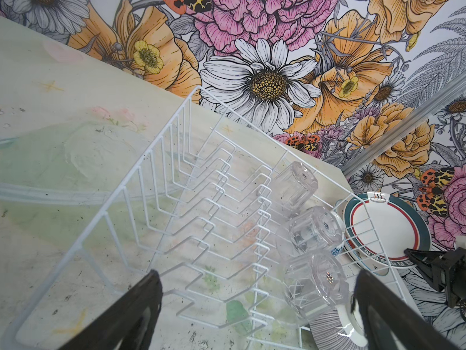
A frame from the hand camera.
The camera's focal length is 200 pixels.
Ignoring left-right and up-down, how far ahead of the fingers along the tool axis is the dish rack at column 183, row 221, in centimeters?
18.1 centimetres in the pointing direction.
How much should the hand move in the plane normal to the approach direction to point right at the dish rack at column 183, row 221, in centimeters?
You'd move 11.5 centimetres to the left and 11.6 centimetres down.
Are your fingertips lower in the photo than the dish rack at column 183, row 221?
Yes.
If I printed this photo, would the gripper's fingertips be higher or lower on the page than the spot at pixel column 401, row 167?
The gripper's fingertips are lower in the photo.
